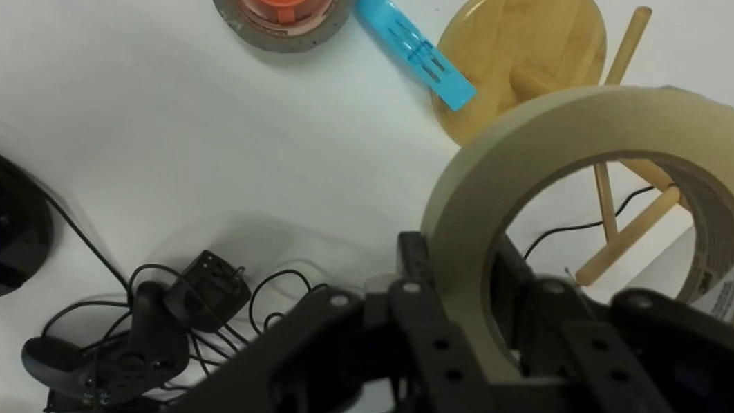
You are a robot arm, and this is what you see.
Q1. Compute the depth of the peg at (627, 237) in camera coordinates. Report lengths in meters. Answer in a sentence.
A1. Its depth is about 0.261 m.

Q2. Give me the direct distance from pixel (134, 392) to pixel (229, 79). Report lengths in meters. Tell me briefly.
A2. roughly 0.335 m

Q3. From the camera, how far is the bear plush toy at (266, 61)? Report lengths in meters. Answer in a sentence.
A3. I can't see the bear plush toy here.

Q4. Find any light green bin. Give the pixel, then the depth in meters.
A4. The camera can't see the light green bin from here.

